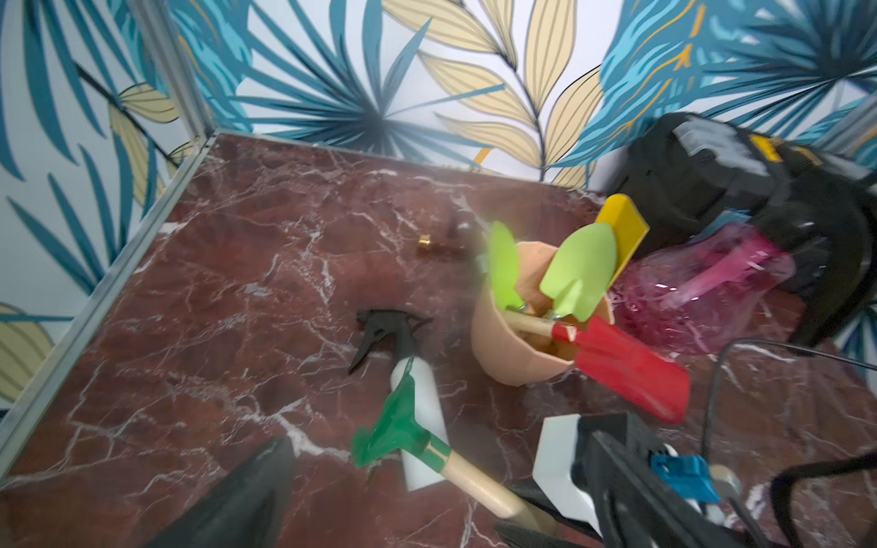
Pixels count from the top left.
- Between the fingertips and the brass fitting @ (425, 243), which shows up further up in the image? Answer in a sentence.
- In the image, the brass fitting @ (425, 243) appears further up.
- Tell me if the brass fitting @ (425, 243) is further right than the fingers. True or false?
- False
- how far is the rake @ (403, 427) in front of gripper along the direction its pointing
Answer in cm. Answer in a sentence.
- Along the gripper's pointing direction, the rake @ (403, 427) lies ahead of the fingertips by 9.1 cm.
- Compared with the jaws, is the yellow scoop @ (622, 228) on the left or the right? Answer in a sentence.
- To center on the yellow scoop @ (622, 228), the arm must translate right.
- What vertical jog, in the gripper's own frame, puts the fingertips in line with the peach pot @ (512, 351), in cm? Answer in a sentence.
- The TCP, moving up or down in the end effector's frame to center on the peach pot @ (512, 351), needs to go 11.2 cm down.
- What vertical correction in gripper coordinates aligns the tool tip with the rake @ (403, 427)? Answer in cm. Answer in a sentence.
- The up/down move of the end effector in its own frame that lines it up with the rake @ (403, 427) is 10.9 cm down.
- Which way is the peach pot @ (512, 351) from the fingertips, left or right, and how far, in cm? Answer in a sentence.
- Measured left/right from the fingertips, the peach pot @ (512, 351) sits 7.3 cm to the right.
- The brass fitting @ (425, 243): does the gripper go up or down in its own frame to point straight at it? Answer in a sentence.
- In the tool frame, the vertical direction toward the brass fitting @ (425, 243) is down.
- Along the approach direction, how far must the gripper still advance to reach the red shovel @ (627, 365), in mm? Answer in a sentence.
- Measured along the approach axis, the fingertips are short of the red shovel @ (627, 365) by 150 mm.
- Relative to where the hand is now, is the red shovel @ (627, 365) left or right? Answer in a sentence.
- Horizontally, the red shovel @ (627, 365) is offset from the gripper to the right.
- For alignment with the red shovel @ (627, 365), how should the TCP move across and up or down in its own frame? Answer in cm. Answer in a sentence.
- The alignment correction needed for the red shovel @ (627, 365) in the tool frame is 17.1 cm to the right and 10.8 cm down.
